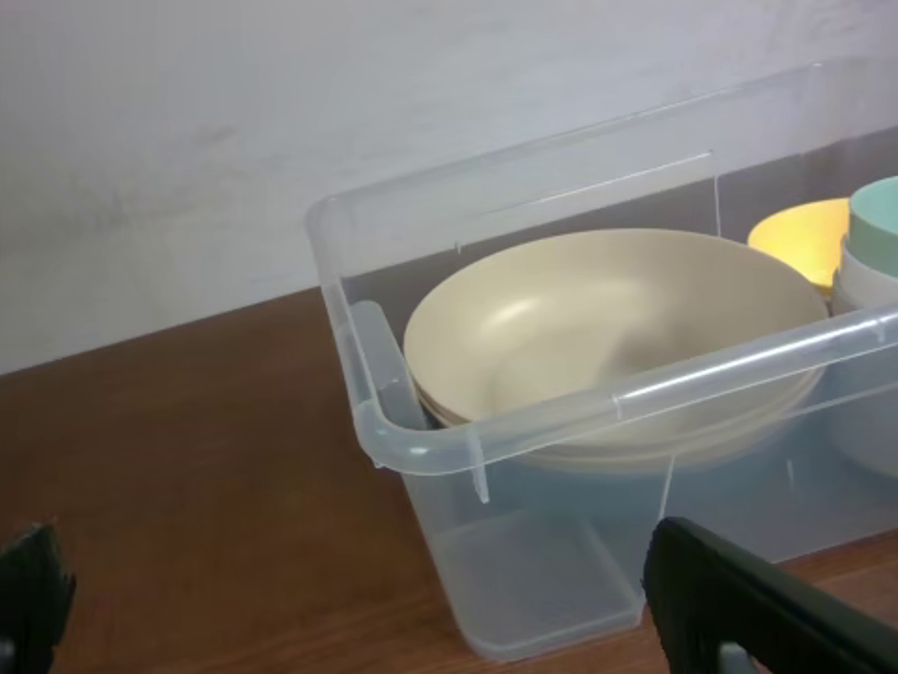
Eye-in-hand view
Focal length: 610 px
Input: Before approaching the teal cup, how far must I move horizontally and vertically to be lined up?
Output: 22.5 centimetres right, 1.0 centimetres up.
